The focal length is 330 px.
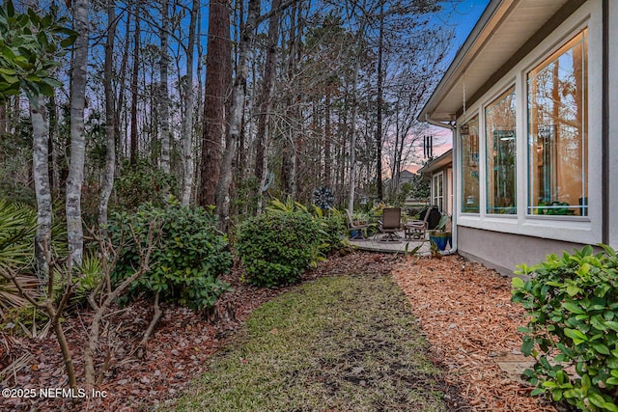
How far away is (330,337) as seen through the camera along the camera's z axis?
3188 mm

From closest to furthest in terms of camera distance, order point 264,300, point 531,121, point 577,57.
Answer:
point 577,57 → point 531,121 → point 264,300

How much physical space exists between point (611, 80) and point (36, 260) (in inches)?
242

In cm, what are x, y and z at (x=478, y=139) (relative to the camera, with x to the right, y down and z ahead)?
(303, -119, 590)

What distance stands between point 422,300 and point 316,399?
87.2 inches

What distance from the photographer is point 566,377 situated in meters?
1.73

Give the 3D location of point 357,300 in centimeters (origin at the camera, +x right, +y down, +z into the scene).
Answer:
(63, 123, 429)

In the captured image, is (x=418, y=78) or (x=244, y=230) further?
(x=418, y=78)

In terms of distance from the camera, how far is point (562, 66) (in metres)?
3.46

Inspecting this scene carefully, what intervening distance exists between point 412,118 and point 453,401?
54.9 feet

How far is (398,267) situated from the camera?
235 inches

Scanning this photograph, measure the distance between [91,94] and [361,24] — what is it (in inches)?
330

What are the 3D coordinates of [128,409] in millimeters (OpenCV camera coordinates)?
(-1240, 1403, 2271)

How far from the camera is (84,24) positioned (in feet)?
14.3

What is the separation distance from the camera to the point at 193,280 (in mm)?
3434

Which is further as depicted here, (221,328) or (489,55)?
(489,55)

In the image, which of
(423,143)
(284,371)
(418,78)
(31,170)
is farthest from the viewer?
(423,143)

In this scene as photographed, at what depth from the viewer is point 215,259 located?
12.2 feet

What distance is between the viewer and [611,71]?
106 inches

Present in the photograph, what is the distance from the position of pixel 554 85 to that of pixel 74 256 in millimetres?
6051

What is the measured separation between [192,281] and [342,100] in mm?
10228

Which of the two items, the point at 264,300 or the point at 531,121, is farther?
the point at 264,300

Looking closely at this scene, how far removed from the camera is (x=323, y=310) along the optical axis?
4.05 m
